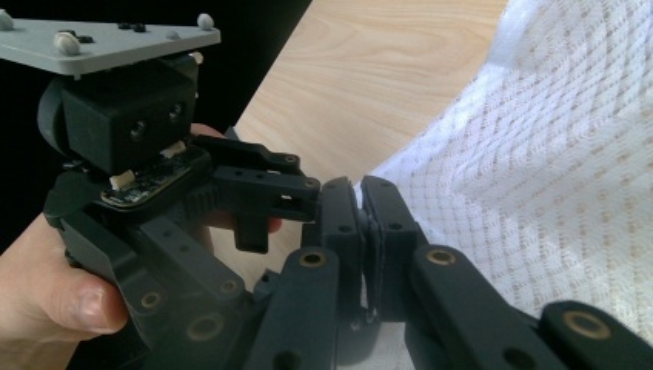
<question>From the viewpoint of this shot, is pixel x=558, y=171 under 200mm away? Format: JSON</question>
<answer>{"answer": true}</answer>
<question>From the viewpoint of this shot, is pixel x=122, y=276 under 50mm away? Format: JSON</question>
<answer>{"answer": false}</answer>
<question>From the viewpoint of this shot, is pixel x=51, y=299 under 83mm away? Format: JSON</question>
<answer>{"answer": false}</answer>
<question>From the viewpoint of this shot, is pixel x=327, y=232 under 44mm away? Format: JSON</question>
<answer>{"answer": false}</answer>
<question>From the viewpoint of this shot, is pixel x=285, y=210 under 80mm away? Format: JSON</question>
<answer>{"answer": false}</answer>
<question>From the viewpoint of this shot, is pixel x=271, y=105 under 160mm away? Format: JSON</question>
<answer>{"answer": false}</answer>
